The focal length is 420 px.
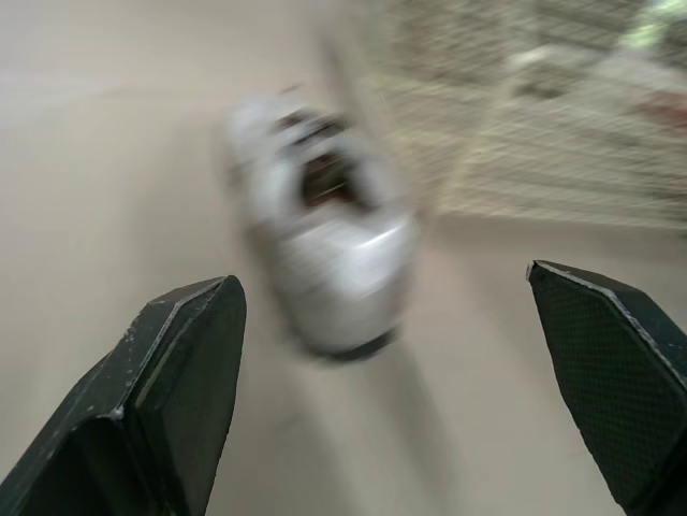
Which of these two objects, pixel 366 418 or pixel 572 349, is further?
pixel 366 418

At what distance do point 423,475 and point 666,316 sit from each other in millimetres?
91

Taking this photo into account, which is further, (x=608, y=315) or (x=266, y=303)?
(x=266, y=303)

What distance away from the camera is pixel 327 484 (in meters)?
0.122

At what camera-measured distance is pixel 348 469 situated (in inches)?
5.04

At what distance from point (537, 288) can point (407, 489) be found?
7.5cm

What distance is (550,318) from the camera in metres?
0.092

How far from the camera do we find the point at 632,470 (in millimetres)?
66

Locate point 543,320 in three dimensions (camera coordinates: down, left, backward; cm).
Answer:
(1.3, -4.3, -9.5)

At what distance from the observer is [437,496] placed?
0.424 ft

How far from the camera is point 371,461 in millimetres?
132

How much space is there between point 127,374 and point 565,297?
8.0 cm

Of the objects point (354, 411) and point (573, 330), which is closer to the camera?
point (573, 330)

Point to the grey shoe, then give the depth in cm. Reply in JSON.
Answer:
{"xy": [329, 242], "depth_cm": 14.8}

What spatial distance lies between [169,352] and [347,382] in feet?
0.305

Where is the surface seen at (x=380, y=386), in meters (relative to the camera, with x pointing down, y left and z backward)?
(0.044, -0.011, -0.151)

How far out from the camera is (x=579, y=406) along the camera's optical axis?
81mm

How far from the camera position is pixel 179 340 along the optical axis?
6.7 centimetres
